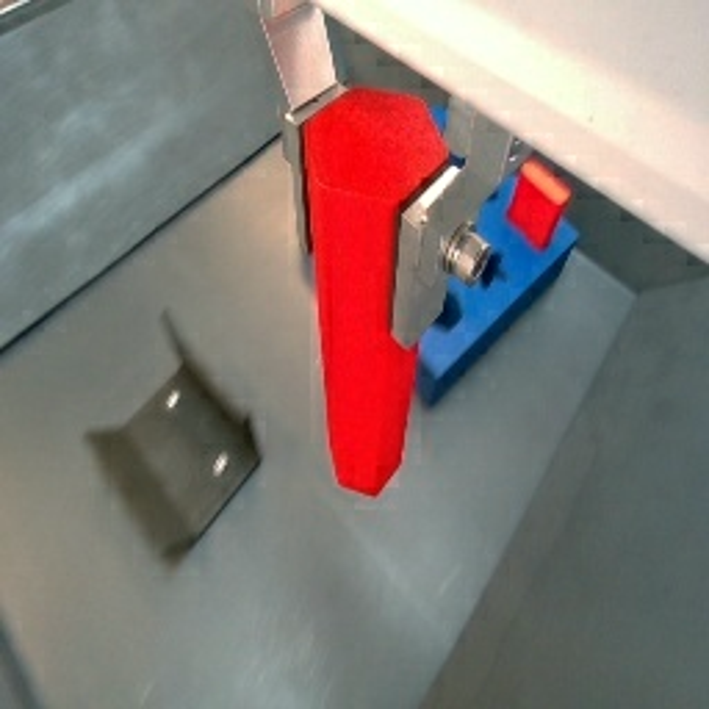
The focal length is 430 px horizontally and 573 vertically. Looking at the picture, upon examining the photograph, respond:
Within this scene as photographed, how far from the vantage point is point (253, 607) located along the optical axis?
365mm

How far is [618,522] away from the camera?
13.21 inches

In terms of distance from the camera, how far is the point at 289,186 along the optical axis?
57.9 cm

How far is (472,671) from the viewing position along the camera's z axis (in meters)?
0.33

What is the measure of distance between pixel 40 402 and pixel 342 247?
452 millimetres

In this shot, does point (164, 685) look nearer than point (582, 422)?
Yes

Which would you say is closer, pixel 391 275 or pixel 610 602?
pixel 391 275

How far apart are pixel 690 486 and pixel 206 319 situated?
1.507 ft

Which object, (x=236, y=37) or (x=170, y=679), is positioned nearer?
(x=170, y=679)

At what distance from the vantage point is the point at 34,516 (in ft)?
1.29

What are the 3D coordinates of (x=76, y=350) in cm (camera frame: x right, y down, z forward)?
(-29.5, -0.3, 46.8)

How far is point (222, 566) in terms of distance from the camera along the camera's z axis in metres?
0.38

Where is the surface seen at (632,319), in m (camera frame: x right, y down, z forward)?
(0.325, -0.029, 0.487)

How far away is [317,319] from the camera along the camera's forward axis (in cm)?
49.1

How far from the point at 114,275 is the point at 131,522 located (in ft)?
0.77

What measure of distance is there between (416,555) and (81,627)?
0.29 metres

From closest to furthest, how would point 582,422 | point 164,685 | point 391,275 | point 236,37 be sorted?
point 391,275 → point 164,685 → point 582,422 → point 236,37

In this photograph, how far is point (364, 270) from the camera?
126 millimetres

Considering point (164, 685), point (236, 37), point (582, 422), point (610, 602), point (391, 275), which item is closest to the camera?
point (391, 275)

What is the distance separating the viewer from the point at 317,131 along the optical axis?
0.12 meters

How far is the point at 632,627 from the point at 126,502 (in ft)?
1.26

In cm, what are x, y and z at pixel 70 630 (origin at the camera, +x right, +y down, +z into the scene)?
(-22.9, 17.2, 35.6)

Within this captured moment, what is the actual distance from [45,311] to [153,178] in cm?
17.0
